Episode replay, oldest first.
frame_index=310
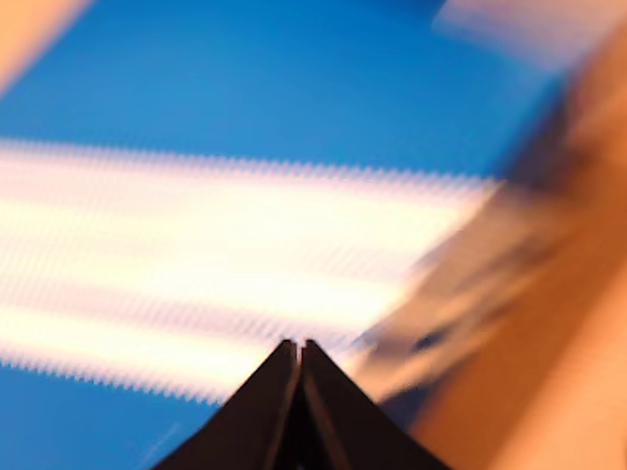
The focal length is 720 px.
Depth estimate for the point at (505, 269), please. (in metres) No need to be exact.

About 0.33 metres.

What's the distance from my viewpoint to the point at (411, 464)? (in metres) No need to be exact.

About 0.09 metres.

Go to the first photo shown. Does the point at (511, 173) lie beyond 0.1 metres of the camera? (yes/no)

Yes.

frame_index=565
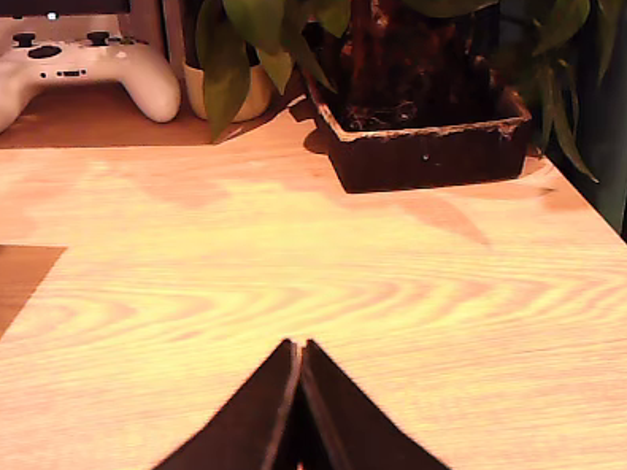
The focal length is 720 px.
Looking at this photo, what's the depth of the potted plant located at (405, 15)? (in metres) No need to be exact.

About 0.47 metres.

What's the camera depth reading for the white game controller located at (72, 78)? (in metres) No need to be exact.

About 0.55 metres.

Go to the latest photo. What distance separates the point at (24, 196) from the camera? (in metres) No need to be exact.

About 0.46 metres.

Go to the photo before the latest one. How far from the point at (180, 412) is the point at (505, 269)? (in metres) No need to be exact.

About 0.17 metres.

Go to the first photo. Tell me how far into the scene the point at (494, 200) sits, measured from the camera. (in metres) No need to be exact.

About 0.24 metres.

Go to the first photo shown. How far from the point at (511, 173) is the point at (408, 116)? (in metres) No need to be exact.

About 0.04 metres.

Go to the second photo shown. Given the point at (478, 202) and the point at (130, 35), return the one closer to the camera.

The point at (478, 202).

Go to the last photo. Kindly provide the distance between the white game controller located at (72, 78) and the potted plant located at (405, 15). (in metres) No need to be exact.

About 0.26 metres.

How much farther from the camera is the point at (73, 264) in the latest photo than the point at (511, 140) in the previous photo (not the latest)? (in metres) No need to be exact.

0.16 metres.

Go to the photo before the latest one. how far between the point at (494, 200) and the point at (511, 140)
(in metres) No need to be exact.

About 0.02 metres.

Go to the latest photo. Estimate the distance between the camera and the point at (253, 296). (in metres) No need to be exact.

About 0.37 metres.

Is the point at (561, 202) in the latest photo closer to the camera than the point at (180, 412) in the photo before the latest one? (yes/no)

No.

